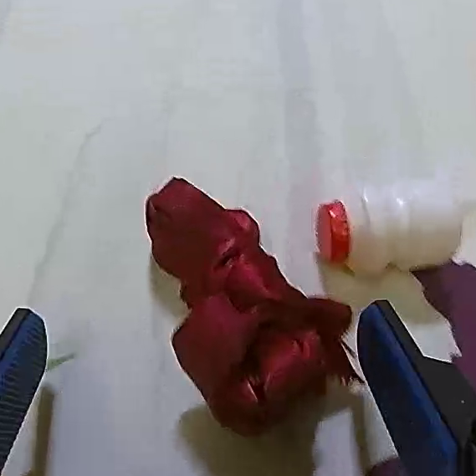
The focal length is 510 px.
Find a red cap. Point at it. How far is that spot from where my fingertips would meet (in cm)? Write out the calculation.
Where the fingertips would meet: pixel (199, 318), depth ≈ 13.1 cm
Red cap: pixel (330, 221), depth ≈ 13.5 cm
Forward = object depth - fingertip depth = 13.5 - 13.1 = 0.4 cm
Right of the fingertips ≈ 3.5 cm
Down from the fingertips ≈ -2.5 cm
Total distance = √(forward² + right² + down²) = √(0.4² + 3.5² + (-2.5)²) = 4.3 cm
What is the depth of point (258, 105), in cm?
18.2
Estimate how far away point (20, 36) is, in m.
0.206
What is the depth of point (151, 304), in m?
0.136
